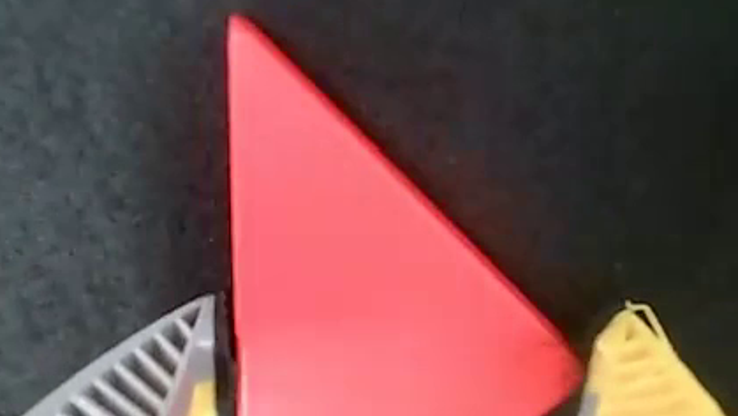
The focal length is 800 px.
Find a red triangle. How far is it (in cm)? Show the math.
Location: (395, 356)
Edge pixels: (234, 322), (539, 314)
Apparent span = sqrt((539 - 234)**2 + (322 - 314)**2) = 305 px
Physical span ~ 4.0 cm
Distance from the camera = focal length * physical span / apparent span = 800 * 4.0 / 305 = 10.5 cm
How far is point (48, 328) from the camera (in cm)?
10.5
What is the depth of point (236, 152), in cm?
9.8
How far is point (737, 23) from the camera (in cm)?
9.1
